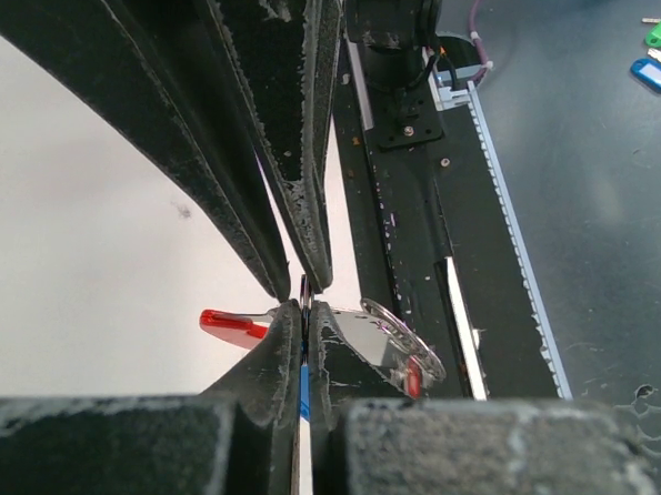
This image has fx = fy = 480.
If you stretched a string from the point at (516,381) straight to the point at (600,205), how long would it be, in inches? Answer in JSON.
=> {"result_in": 7.6}
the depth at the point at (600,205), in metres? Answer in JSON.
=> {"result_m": 0.471}
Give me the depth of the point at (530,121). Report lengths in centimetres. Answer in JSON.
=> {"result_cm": 51.8}
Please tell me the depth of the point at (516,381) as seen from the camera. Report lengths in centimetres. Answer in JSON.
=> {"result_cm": 41.8}
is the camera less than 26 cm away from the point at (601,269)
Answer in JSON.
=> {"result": false}
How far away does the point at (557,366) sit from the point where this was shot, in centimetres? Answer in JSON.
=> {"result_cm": 41.8}
